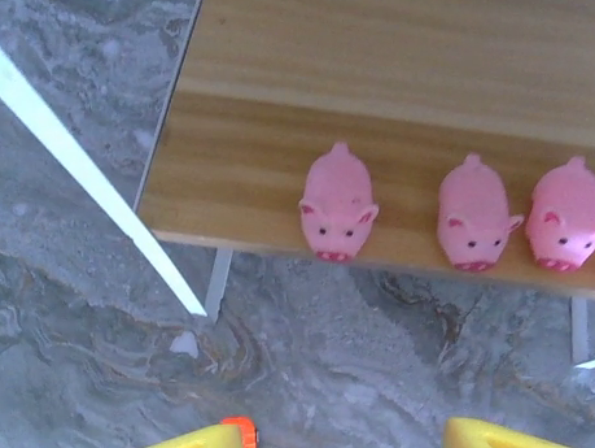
Prompt: From the viewpoint of this shot, is pixel 135,425 under 34 in away?
Response: Yes.

Prompt: pixel 162,269 further than 30 in from cam
Response: No.

Prompt: Roughly how far is pixel 64,283 from pixel 353,439 in the actual scene (inches)?
Response: 9.8 in.

Prompt: With pixel 447,74 as zero, what's the depth of pixel 70,229 (inches)?
Response: 5.8 in.

Prompt: Kindly provide the distance between pixel 135,425 and pixel 162,269. Report lengths in inches.
Response: 5.7 in.

Prompt: How far apart, point to point, are pixel 447,74 and pixel 70,229 (inches)?
Response: 12.3 in.

Prompt: Let me know the depth of pixel 64,283. Report lengths in inches.
Response: 15.7 in.

